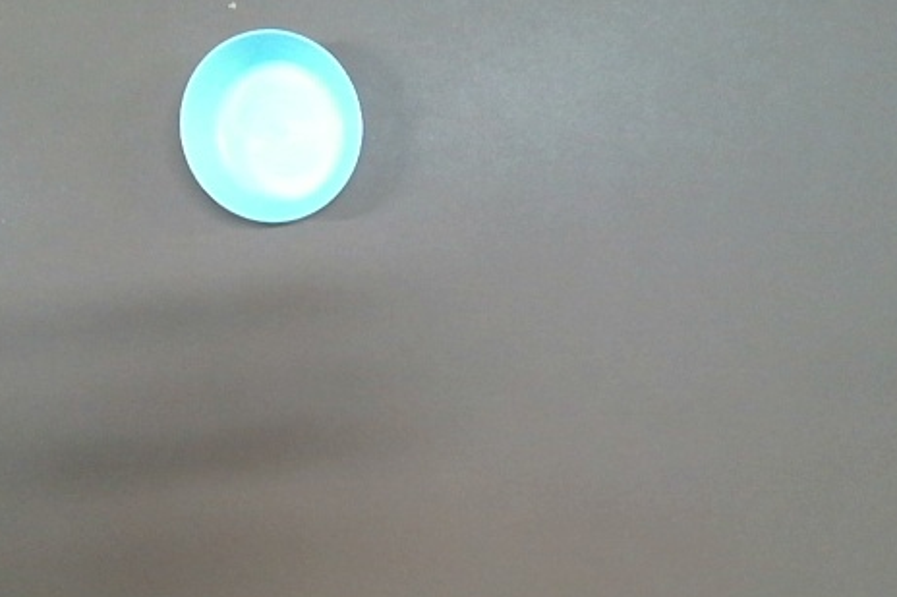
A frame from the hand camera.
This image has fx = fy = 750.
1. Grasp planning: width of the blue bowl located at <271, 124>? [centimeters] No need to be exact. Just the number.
13
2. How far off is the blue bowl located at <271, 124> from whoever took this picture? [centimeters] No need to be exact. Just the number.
52
